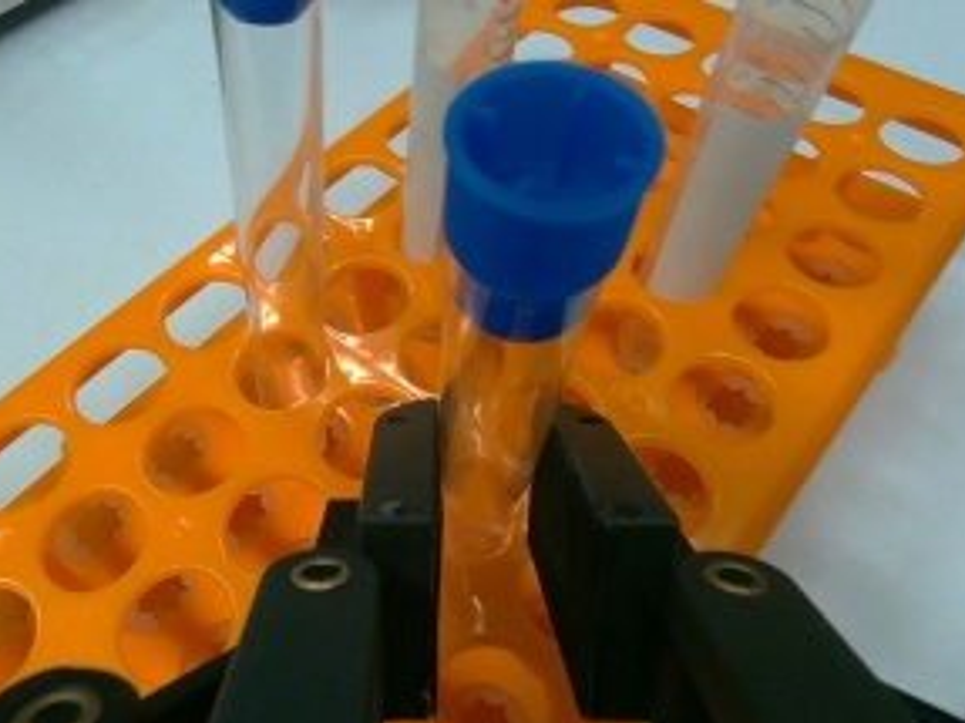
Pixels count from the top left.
| the blue cap located at column 553, row 139 - width | 14 millimeters. |
| more remote of the blue-capped tube located at column 287, row 173 and the blue cap located at column 553, row 139 | The blue-capped tube. |
| estimated depth of the orange rack | 124 millimeters. |
| approx. length of the blue cap located at column 553, row 139 | 21 millimeters. |
